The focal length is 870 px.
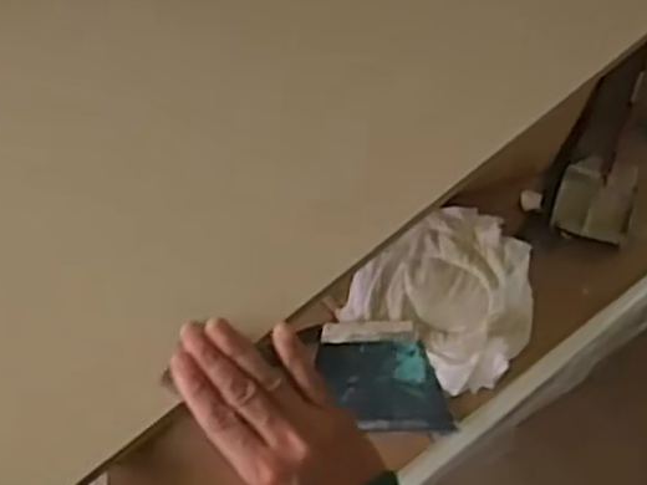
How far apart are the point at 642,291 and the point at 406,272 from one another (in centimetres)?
22.1

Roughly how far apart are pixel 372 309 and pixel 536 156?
0.206 meters

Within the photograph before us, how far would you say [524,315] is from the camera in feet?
2.557

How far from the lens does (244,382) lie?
1.750 ft

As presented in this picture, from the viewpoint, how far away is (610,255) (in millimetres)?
805

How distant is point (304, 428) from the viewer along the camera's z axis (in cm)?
52.5

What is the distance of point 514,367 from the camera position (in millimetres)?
768

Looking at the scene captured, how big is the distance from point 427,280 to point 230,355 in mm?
306

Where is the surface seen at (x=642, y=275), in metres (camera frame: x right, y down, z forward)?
(0.299, 0.031, 0.819)

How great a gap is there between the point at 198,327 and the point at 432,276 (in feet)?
1.044

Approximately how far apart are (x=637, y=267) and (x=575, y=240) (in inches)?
2.66

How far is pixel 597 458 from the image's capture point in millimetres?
1339

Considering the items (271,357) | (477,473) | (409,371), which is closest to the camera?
(271,357)

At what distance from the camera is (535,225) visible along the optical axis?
2.697 feet

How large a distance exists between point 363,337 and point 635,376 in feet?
3.942

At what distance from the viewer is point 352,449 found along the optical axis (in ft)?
1.798

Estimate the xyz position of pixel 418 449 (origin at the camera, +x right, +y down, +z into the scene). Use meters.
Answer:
(0.081, 0.177, 0.743)

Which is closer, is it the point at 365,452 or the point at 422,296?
the point at 365,452

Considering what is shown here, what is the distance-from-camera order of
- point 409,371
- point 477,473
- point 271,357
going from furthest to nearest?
point 477,473 → point 409,371 → point 271,357

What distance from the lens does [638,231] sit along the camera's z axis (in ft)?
2.681

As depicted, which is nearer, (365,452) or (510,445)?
(365,452)

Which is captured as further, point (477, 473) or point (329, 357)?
point (477, 473)

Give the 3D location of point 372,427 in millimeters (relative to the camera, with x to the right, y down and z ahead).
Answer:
(42, 159, 748)
